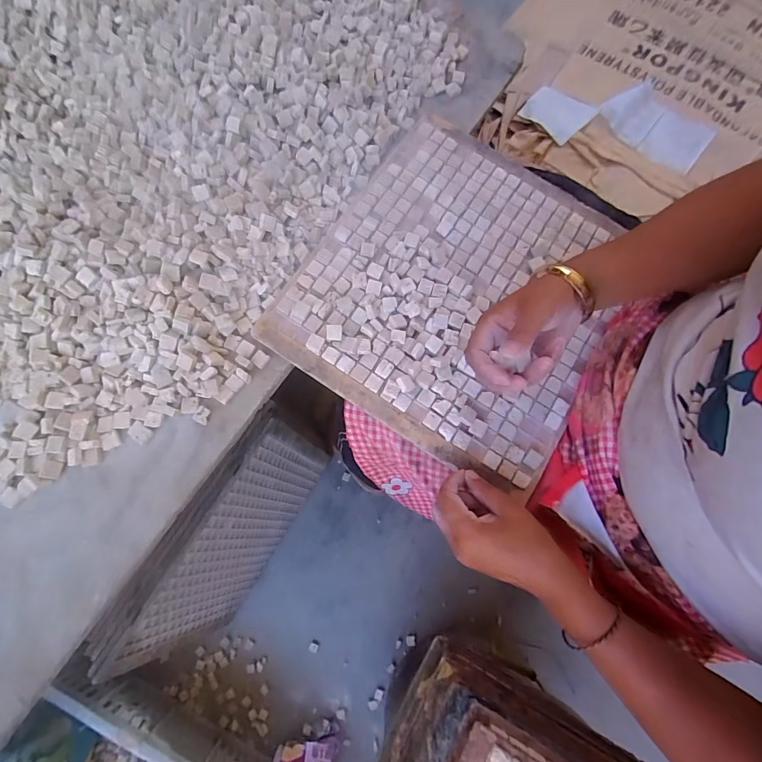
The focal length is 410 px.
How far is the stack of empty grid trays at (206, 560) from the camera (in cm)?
65.5
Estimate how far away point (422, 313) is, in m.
0.421
